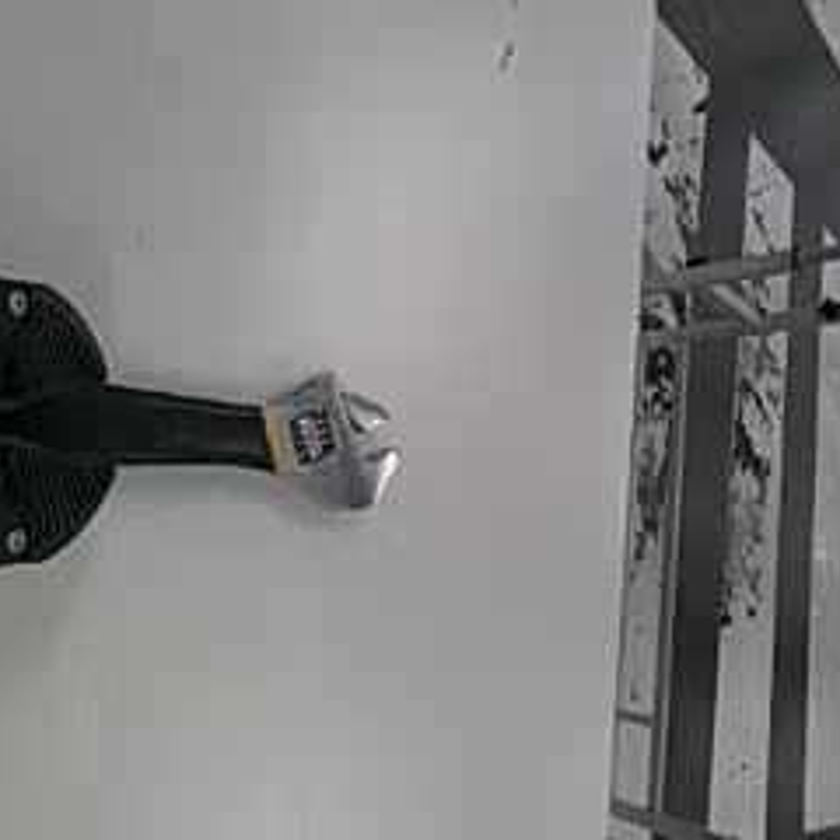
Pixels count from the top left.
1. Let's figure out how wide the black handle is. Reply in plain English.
Close to 0.8 in.
